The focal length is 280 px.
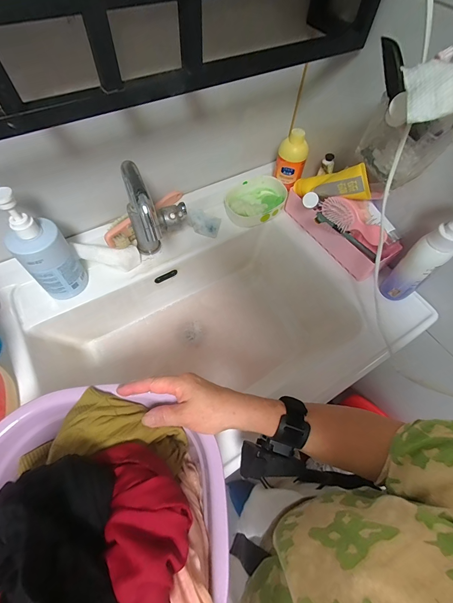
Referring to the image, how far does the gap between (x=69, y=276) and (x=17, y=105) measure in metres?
0.26

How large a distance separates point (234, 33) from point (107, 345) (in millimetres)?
683

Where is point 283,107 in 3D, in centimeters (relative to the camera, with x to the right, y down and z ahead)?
(12.2, -41.5, 60.4)

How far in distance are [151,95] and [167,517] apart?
0.43 m

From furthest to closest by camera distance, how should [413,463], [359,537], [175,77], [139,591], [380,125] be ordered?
[380,125] > [175,77] > [413,463] > [359,537] > [139,591]

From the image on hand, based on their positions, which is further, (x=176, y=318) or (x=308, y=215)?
(x=176, y=318)

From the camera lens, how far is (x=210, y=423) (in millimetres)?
304

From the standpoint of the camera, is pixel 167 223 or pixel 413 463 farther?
pixel 167 223

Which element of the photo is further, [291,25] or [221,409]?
[291,25]

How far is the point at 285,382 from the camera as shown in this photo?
0.59 metres

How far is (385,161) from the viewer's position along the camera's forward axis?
0.42m

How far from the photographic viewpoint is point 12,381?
0.42 metres

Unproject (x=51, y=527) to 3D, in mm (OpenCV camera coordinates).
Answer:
(-135, 175, 216)

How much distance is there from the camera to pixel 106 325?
591mm

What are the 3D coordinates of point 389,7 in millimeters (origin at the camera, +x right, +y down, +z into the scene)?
(223, -403, 388)

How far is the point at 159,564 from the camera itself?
211 millimetres

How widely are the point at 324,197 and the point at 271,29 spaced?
32.1 centimetres

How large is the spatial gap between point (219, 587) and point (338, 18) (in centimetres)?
73.1

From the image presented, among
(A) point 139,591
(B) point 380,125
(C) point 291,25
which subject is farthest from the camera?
(C) point 291,25

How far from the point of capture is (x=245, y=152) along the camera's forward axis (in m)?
0.66

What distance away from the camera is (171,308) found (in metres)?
0.66

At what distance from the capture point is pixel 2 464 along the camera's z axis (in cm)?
31.4

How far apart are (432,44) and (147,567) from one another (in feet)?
2.13
